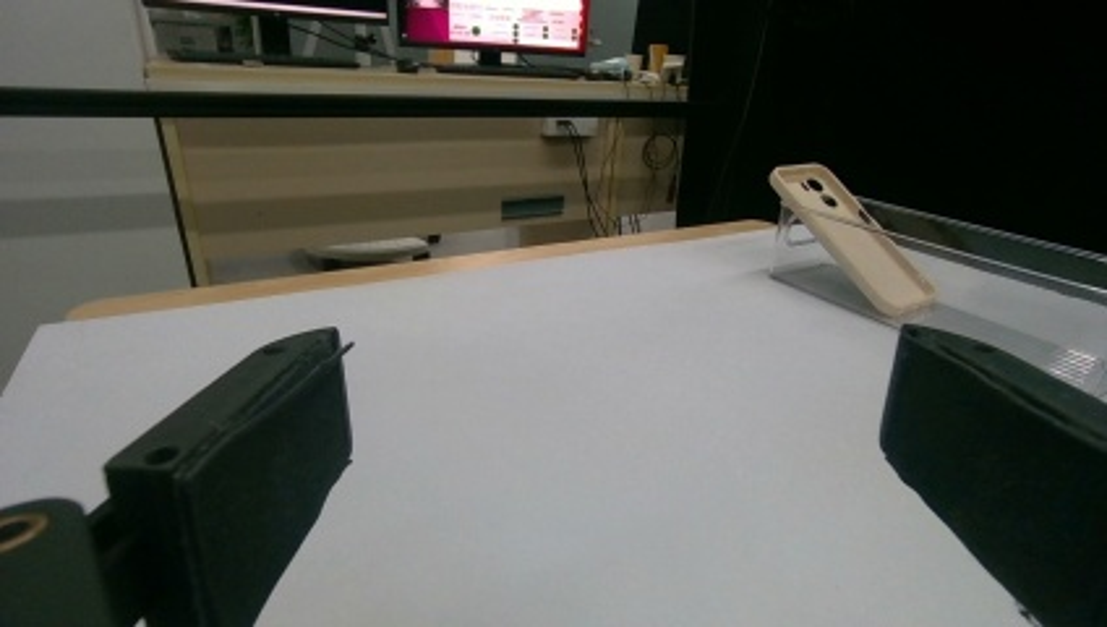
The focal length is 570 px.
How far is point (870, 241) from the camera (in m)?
0.501
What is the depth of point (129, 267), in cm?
124.1
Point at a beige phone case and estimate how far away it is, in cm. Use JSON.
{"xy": [852, 239], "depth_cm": 49.1}
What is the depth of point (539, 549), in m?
0.224
